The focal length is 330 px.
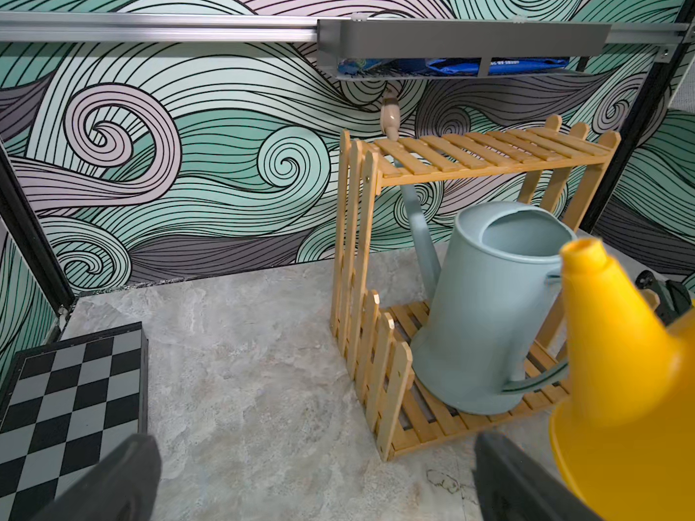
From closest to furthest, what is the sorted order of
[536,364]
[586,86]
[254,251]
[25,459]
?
[25,459] < [536,364] < [254,251] < [586,86]

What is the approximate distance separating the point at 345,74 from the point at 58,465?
52.5 centimetres

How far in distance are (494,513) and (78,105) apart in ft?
2.050

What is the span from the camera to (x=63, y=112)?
44.3 cm

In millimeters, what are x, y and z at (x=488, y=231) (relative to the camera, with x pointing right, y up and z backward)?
(146, 29, -365)

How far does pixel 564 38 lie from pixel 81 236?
0.795m

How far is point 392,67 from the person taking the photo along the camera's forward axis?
47.5 cm

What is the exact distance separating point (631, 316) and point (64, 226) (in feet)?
2.333

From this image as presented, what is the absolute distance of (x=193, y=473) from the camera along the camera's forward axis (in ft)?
1.140

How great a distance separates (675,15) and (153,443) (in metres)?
1.058

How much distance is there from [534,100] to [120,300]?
33.98 inches

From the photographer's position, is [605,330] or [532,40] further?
[532,40]

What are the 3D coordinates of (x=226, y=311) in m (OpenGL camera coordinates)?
(-0.207, -0.082, -0.540)

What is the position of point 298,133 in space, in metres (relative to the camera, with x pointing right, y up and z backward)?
(-0.091, 0.214, -0.587)

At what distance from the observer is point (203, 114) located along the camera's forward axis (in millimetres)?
515

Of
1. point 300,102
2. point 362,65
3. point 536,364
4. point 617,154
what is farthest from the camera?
point 617,154

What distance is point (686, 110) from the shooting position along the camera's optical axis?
0.678 metres

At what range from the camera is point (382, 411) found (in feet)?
1.293

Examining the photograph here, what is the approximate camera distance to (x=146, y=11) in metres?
0.435

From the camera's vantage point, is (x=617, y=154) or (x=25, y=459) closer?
(x=25, y=459)

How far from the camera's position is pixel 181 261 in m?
0.620

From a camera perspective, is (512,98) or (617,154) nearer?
(512,98)

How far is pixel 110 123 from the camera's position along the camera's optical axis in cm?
47.3
